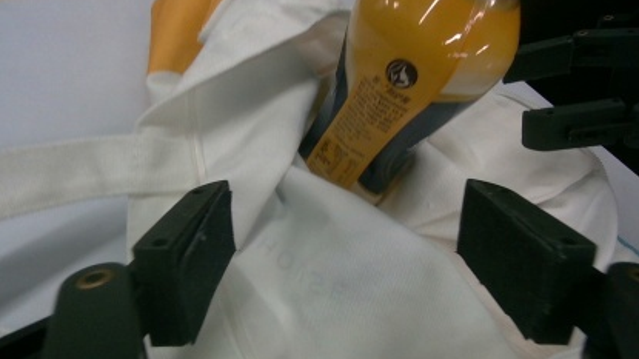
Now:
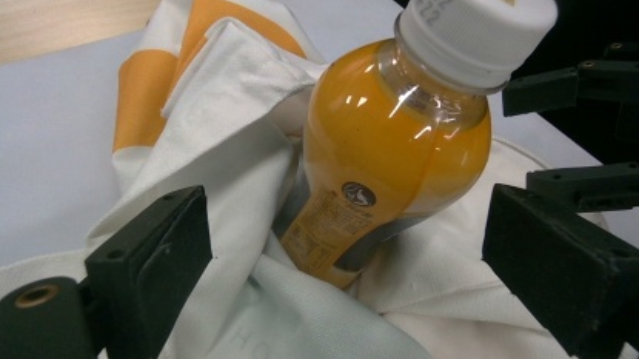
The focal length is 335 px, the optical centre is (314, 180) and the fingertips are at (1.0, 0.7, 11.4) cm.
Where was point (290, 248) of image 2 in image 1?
[316, 167]
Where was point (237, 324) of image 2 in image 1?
[263, 234]
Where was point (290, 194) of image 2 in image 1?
[319, 115]
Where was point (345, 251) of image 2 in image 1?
[374, 158]
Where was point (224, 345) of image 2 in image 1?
[249, 252]
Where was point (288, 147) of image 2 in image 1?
[316, 78]
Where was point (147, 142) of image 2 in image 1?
[180, 67]
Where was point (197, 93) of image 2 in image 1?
[238, 13]
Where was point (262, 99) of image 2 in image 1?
[301, 18]
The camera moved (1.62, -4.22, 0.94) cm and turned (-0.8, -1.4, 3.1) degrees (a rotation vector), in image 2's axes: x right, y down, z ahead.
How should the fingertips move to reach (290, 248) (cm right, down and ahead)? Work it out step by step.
In image 1: (316, 167)
Lens distortion: small
Corrected for the turn = (316, 167) rotated by (0.8, 1.4, -3.1) degrees = (323, 162)
Parallax in y = 162 − 248 = -86 px
Pixels from centre = 162 − 180 = -18 px
Depth = (focal length × move down − pixels from centre × move ahead) ÷ parallax = (335 × (-4.22) − (-18) × 0.94) ÷ (-86) = (-1413.7 − (-16.92)) ÷ (-86) = -1396.78 ÷ (-86) = 16.2 cm
Right of the camera = (x − centre x) × depth ÷ focal length = (290 − 314) × 16.2 ÷ 335 = -1.2 cm
Down from the camera = (y − centre y) × depth ÷ focal length = (248 − 180) × 16.2 ÷ 335 = 3.3 cm
Offset = (right, down, depth) − fingertips = (-1.2, 3.3, 16.2) − (1.0, 0.7, 11.4) = (-2.2, 2.6, 4.8) cm
Would the fingertips close on that exact spot? no
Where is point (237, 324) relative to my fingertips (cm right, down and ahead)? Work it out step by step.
In image 1: (263, 234)
Lens distortion: small
Corrected for the turn = (263, 234) rotated by (0.8, 1.4, -3.1) degrees = (274, 231)
Parallax in y = 231 − 324 = -93 px
Pixels from centre = 231 − 180 = 51 px
Depth = (focal length × move down − pixels from centre × move ahead) ÷ parallax = (335 × (-4.22) − 51 × 0.94) ÷ (-93) = (-1413.7 − 47.94) ÷ (-93) = -1461.64 ÷ (-93) = 15.7 cm
Right of the camera = (x − centre x) × depth ÷ focal length = (237 − 314) × 15.7 ÷ 335 = -3.6 cm
Down from the camera = (y − centre y) × depth ÷ focal length = (324 − 180) × 15.7 ÷ 335 = 6.7 cm
Offset = (right, down, depth) − fingertips = (-3.6, 6.7, 15.7) − (1.0, 0.7, 11.4) = (-4.6, 6.0, 4.3) cm
Would the fingertips close on that exact spot? no
